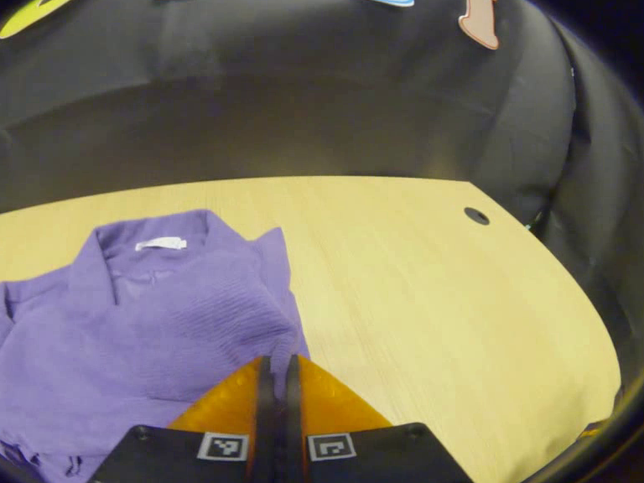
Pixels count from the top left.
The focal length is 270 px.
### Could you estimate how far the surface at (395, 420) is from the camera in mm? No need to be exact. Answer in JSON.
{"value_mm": 142}

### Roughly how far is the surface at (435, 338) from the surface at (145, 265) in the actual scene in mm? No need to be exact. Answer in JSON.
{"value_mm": 266}

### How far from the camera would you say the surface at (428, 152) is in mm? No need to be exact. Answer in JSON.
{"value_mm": 454}

